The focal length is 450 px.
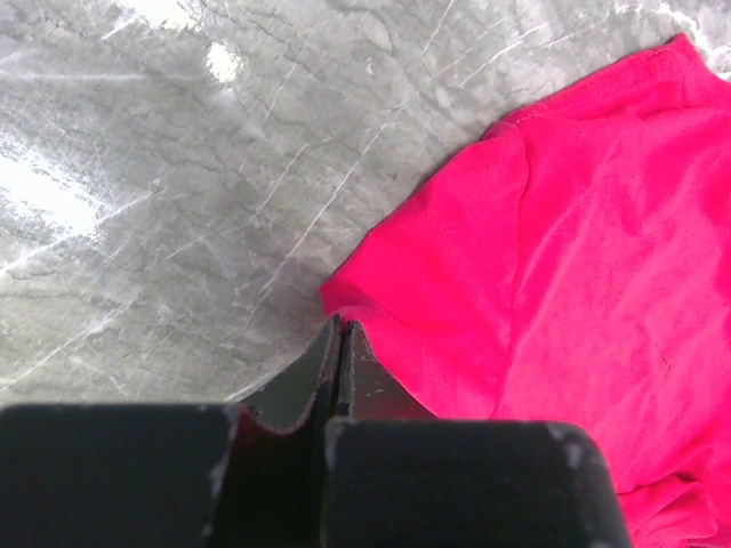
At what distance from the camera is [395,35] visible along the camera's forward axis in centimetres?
17.5

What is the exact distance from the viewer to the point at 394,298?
8.66 inches

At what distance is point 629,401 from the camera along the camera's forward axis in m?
0.342

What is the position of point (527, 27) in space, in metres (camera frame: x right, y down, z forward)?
(0.072, -0.109, 0.195)

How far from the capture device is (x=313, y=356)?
108mm

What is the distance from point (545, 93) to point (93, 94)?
19.0 centimetres

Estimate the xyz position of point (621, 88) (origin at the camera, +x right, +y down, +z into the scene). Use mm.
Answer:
(126, -92, 216)

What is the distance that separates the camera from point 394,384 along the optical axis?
92mm

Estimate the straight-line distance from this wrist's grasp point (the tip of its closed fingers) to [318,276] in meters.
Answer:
0.060

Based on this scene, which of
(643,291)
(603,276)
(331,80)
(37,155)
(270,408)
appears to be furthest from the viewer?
(643,291)

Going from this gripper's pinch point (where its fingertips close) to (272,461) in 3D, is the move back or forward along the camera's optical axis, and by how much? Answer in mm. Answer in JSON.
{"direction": "back", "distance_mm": 102}

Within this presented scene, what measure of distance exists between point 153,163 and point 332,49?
0.259 feet

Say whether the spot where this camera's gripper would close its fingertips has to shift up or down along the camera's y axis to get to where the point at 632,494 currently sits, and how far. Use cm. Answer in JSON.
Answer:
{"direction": "down", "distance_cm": 19.0}

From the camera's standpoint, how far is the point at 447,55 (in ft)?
0.610

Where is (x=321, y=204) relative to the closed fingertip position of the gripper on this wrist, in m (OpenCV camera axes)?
(-0.012, -0.048, 0.042)

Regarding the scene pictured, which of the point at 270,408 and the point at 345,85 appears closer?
the point at 270,408

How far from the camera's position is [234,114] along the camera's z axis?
0.165 m

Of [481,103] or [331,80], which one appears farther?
[481,103]

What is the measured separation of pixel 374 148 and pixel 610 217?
6.12 inches

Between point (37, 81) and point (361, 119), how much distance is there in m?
0.111

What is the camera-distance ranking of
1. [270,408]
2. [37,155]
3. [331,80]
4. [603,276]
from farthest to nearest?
[603,276], [331,80], [37,155], [270,408]

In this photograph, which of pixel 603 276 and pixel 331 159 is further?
pixel 603 276

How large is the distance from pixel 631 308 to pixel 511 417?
111 millimetres

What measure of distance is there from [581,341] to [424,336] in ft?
0.414

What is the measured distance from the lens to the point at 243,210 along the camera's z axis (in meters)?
0.180

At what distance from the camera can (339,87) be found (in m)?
0.175

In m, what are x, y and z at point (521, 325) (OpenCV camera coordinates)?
(0.090, 0.028, 0.255)
